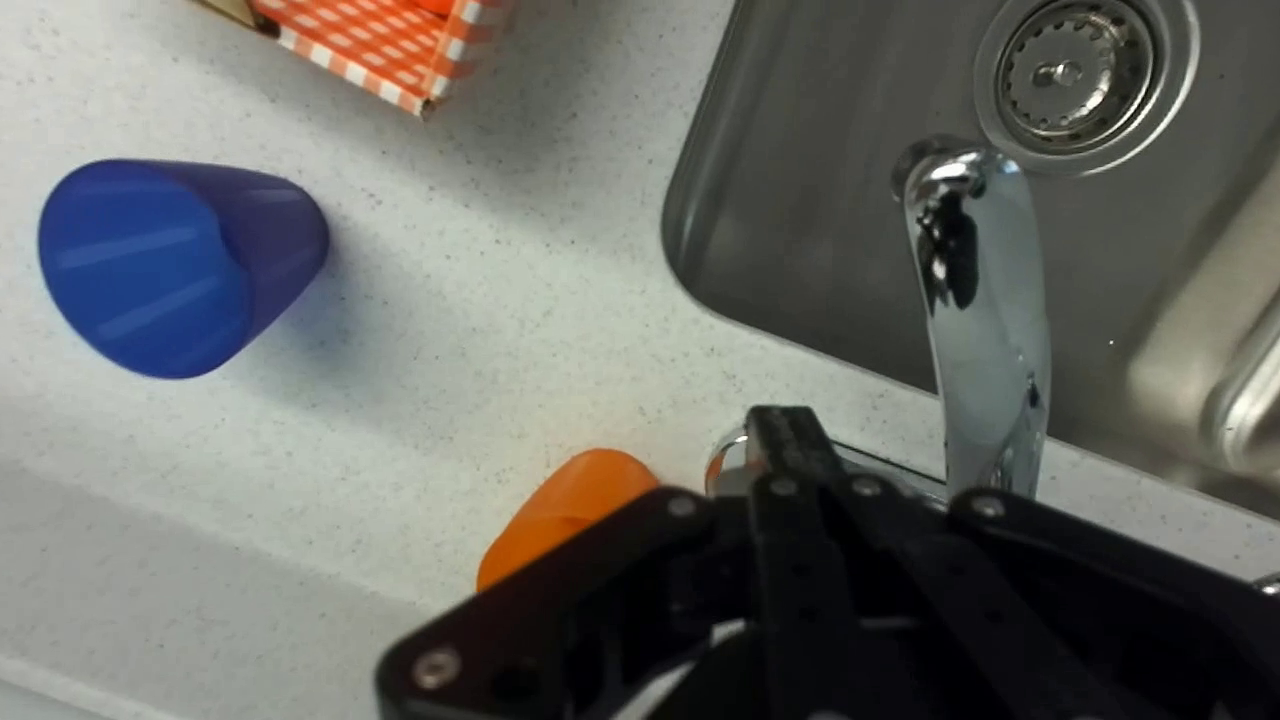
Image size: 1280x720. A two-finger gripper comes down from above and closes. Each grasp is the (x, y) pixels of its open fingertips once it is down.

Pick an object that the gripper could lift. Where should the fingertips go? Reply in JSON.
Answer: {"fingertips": [[177, 137], [278, 351]]}

